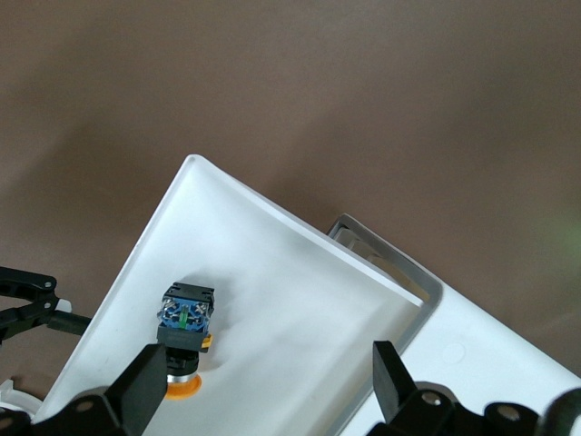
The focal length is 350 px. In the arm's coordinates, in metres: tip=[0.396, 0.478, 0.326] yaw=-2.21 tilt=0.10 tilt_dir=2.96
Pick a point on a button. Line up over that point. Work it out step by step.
Button: at (186, 328)
Where the gripper would land: (270, 264)
Error right in the image ≈ -0.061 m
Error up in the image ≈ -0.035 m
Image right, in the arm's axes = (cos(yaw), sin(yaw)) = (cos(-2.21), sin(-2.21)) = (-0.597, -0.803)
Image up, in the arm's axes = (-sin(yaw), cos(yaw)) = (0.803, -0.597)
Move = error right × image right + error up × image up = -0.061 × (-0.597, -0.803) + (-0.035) × (0.803, -0.597) = (0.008, 0.070) m
Goal = tip + move = (0.396, 0.478) + (0.008, 0.070) = (0.404, 0.548) m
Length of the move = √(0.008² + 0.070²) = 0.070 m
Lined up already (within 0.02 m)? 0.070 ≥ 0.02, so no
